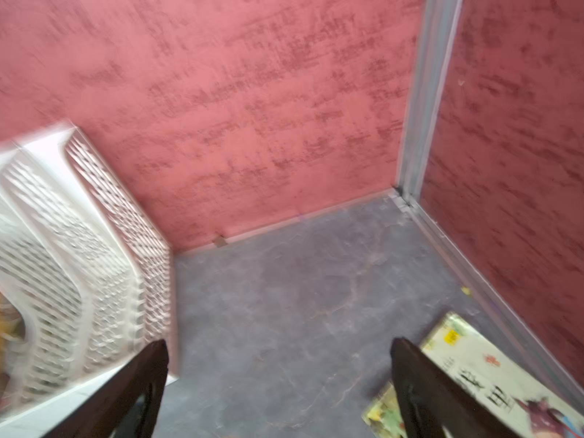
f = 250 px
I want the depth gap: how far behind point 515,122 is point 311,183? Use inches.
7.6 inches
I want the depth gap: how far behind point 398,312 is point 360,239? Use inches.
3.5 inches
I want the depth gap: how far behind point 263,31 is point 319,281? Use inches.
3.9 inches
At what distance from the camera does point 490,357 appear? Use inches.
11.9 inches
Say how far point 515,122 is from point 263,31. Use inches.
12.8 inches
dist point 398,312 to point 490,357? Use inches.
4.0 inches
